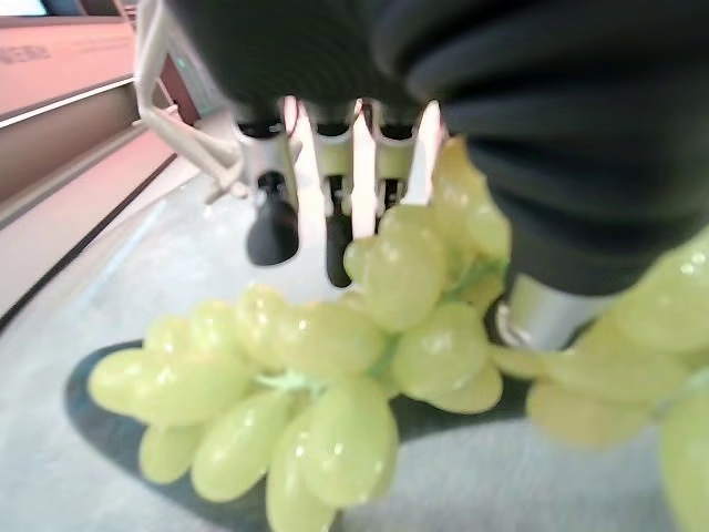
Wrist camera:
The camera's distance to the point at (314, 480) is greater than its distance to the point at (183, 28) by 32 millimeters.
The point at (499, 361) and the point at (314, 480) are 67 millimeters apart.
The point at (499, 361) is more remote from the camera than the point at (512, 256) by 37 millimeters.
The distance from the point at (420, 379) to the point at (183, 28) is 105 millimeters.
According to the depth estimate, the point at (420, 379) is 107 millimeters from the camera.
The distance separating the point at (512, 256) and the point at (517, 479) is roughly 83 millimeters.
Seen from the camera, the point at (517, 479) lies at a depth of 114 millimeters.
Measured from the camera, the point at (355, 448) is 103 millimeters away.
